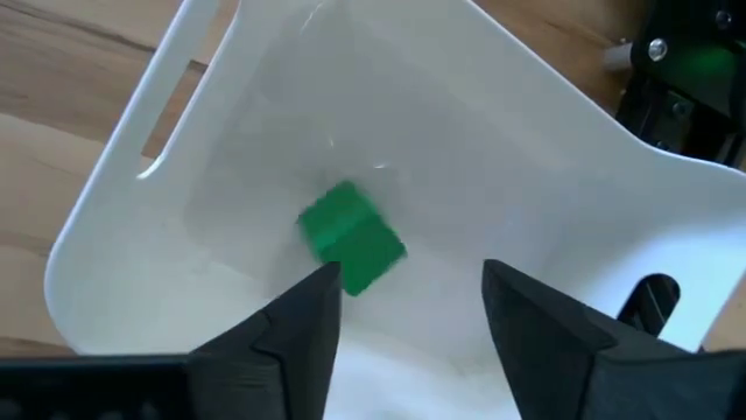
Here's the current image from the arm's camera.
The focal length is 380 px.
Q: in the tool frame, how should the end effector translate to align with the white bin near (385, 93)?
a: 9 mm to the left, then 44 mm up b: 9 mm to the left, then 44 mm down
a

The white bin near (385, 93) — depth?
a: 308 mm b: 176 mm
b

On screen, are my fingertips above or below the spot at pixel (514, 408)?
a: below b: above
b

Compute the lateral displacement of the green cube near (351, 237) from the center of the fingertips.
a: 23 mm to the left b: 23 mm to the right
a

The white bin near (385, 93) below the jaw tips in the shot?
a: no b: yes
a

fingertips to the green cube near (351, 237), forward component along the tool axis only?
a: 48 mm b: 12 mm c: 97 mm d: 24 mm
a

